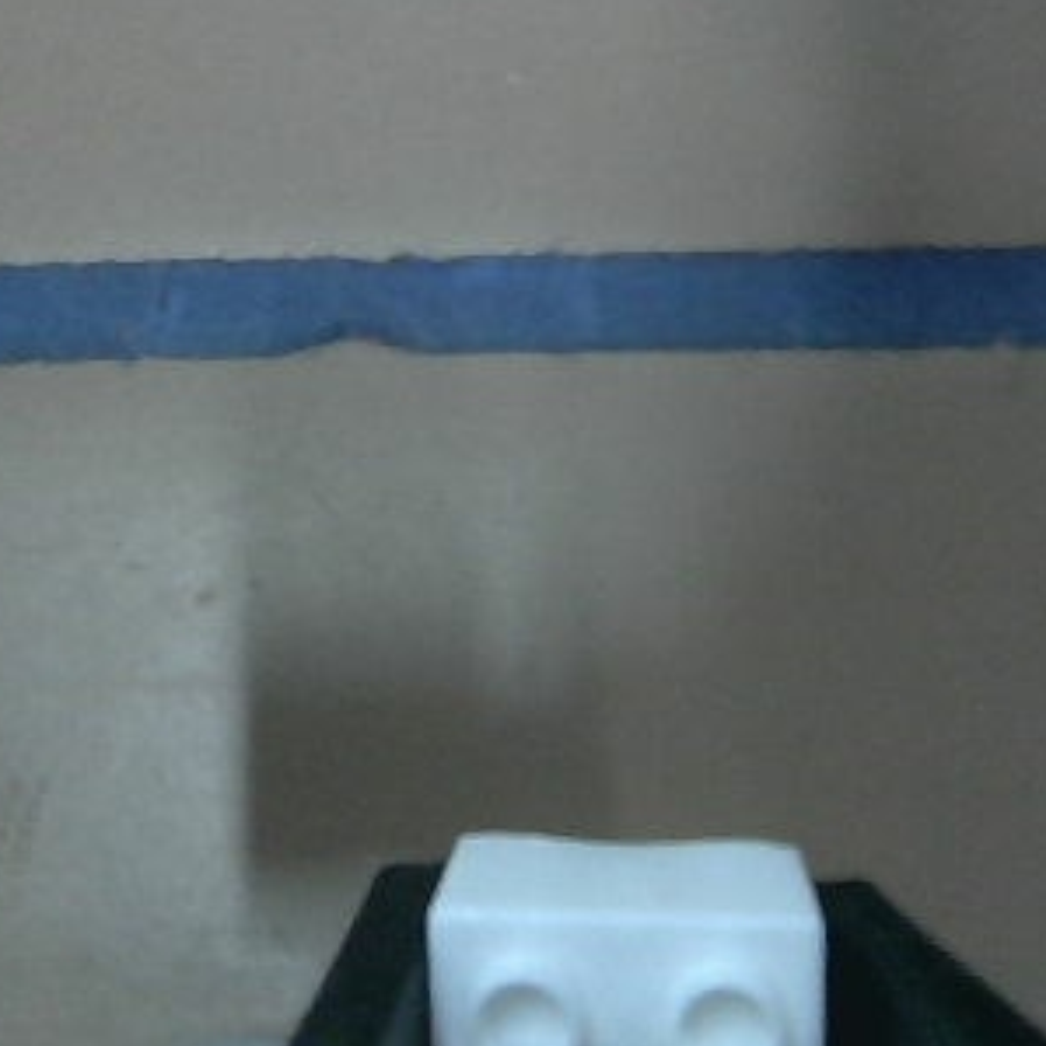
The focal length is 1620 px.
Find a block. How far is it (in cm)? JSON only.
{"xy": [627, 991], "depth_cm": 13.3}
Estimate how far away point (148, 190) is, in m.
0.185
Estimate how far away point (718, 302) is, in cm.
18.0
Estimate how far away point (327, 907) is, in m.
0.187
